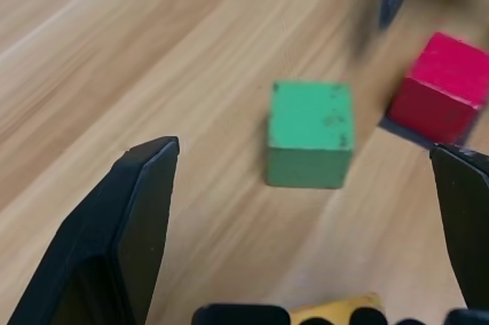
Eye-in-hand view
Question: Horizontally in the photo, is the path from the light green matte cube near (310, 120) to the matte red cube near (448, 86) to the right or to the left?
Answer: right

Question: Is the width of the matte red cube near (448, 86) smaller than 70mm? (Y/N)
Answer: Y

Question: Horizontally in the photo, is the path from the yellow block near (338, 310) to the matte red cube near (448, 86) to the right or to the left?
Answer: right

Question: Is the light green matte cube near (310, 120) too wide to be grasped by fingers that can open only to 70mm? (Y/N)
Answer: N

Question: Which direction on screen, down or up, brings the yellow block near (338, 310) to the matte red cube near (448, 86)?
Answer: up

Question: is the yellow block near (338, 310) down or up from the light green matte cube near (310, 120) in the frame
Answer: down

